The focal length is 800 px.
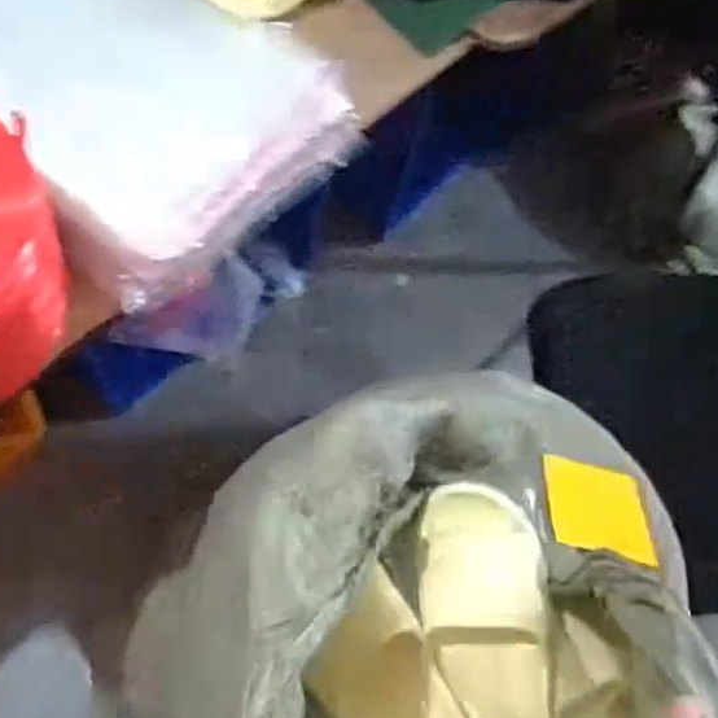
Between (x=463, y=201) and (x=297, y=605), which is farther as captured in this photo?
(x=463, y=201)

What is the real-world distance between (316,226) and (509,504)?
3.084ft

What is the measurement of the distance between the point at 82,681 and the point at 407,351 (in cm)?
86.2

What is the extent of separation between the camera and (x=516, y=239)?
162.1 cm

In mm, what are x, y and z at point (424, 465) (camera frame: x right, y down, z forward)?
(52, 93, 682)

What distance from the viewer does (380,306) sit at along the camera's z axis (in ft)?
5.221

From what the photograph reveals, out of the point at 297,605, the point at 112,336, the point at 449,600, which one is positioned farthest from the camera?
the point at 112,336

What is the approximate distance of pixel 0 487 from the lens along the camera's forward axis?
1.262m

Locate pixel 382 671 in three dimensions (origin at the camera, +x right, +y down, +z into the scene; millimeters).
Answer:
(17, 248, 615)

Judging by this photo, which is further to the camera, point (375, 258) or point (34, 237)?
point (375, 258)

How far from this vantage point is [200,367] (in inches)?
57.56

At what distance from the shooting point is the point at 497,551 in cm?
64.0

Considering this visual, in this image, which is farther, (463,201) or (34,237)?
(463,201)

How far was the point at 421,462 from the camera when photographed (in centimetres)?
67.6

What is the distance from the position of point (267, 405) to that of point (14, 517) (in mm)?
520

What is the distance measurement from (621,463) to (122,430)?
91.6 cm

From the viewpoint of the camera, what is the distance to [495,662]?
2.096 ft

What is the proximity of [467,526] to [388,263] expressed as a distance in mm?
968

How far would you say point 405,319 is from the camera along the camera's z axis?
1.617 meters

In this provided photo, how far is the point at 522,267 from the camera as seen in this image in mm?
1629

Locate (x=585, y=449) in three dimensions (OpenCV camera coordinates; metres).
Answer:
(0.207, 0.088, 0.774)

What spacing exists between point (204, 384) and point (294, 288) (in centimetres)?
25.1

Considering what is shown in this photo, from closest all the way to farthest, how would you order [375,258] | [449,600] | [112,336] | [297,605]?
[297,605] → [449,600] → [112,336] → [375,258]
